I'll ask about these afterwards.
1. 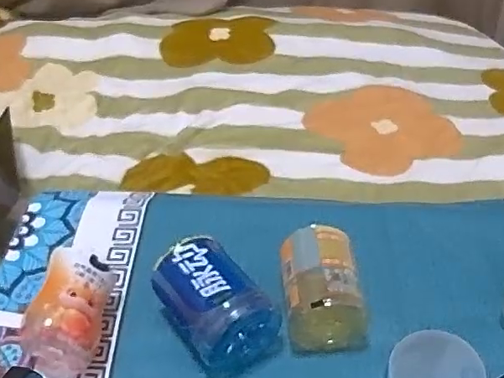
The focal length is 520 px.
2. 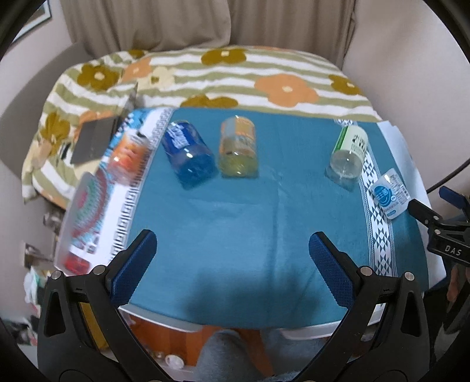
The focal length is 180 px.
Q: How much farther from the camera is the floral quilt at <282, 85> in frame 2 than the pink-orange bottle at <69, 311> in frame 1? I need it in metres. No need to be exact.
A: 0.40 metres
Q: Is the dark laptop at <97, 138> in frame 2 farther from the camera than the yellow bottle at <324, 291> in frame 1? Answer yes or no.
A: yes
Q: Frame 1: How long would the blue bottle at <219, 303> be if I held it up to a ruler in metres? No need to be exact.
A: 0.11 metres
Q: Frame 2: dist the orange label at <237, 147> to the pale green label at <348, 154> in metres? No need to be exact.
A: 0.18 metres
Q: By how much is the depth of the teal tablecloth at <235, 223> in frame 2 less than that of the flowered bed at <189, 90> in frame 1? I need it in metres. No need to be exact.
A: 0.75 metres
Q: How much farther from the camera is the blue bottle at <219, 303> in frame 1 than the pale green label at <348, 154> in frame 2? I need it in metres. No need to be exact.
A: 0.10 metres
